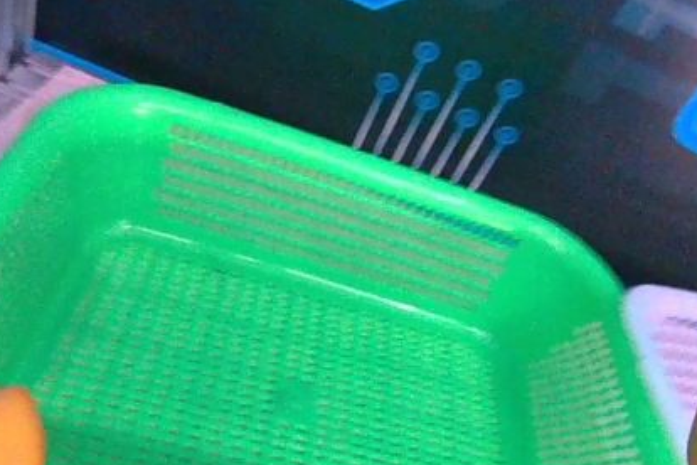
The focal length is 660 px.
Prompt: Give the depth of the green basket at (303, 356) relative to the camera.
A: 414 mm
B: 254 mm
Response: A

Prompt: Which way is the green basket from the gripper, left or right?
A: left
B: right
Response: A

